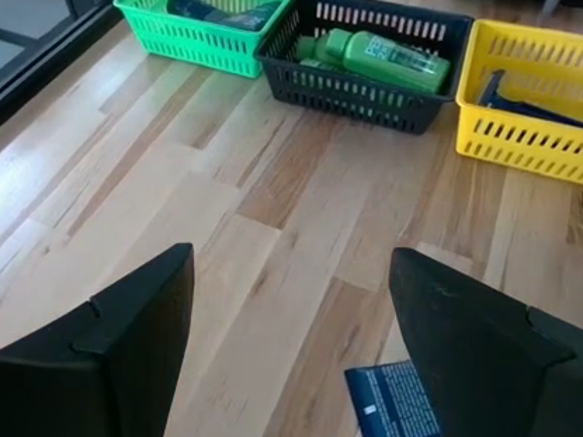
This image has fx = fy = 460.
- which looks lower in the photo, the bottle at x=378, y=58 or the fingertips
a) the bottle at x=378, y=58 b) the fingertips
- b
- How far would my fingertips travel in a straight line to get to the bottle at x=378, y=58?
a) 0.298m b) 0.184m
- a
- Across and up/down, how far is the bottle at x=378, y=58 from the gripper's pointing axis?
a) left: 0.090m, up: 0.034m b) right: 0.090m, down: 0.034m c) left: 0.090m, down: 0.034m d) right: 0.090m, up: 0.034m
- d
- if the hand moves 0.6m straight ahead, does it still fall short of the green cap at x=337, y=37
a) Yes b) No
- b
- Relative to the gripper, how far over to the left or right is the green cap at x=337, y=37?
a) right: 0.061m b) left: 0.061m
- a
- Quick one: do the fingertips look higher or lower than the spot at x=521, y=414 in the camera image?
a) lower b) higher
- b
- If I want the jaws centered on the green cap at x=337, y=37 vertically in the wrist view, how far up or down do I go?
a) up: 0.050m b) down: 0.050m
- a
